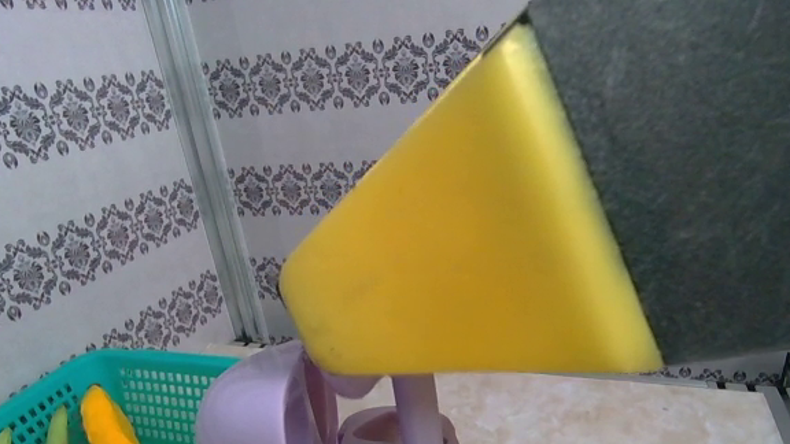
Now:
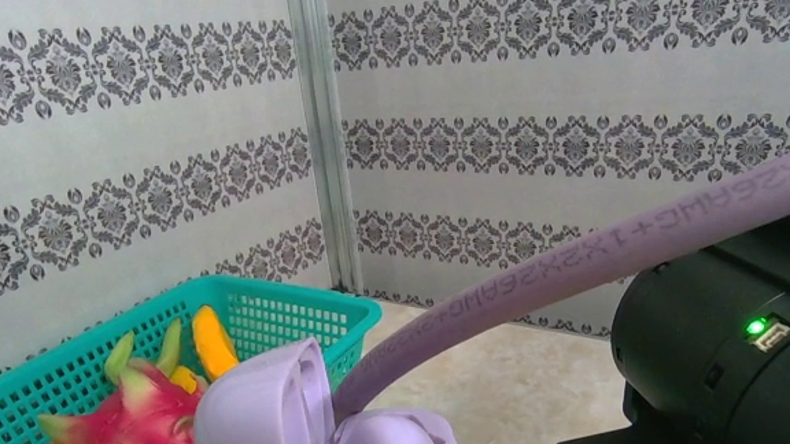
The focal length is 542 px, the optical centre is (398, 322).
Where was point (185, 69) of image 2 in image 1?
[44, 131]
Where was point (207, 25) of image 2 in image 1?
[66, 82]
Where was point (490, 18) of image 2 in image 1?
[368, 65]
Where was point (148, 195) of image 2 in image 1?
[14, 272]
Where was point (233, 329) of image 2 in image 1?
[130, 406]
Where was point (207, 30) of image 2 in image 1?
[66, 88]
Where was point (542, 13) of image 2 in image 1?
[418, 59]
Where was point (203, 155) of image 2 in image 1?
[75, 221]
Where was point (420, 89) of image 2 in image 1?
[305, 135]
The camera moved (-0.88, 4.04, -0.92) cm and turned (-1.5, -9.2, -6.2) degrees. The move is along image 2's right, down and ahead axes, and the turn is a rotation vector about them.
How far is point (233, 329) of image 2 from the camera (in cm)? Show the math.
In image 1: (130, 406)
Lens distortion: small
Corrected for the turn = (130, 406) rotated by (1.5, 9.2, 6.2) degrees = (226, 364)
Parallax in y = 364 - 329 = 35 px
Pixels from centre = 364 - 322 = 42 px
Depth = (focal length * move down - pixels from centre * move ahead) / parallax = (542 * 4.04 - 42 * (-0.92)) / 35 = (2189.68 - (-38.64)) / 35 = 2228.32 / 35 = 63.7 cm
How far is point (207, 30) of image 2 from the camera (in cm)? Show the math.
In image 1: (66, 88)
Lens distortion: small
Corrected for the turn = (66, 88) rotated by (1.5, 9.2, 6.2) degrees = (198, 62)
Parallax in y = 62 - 30 = 32 px
Pixels from centre = 62 - 322 = -260 px
Depth = (focal length * move down - pixels from centre * move ahead) / parallax = (542 * 4.04 - (-260) * (-0.92)) / 32 = (2189.68 - 239.2) / 32 = 1950.48 / 32 = 61.0 cm
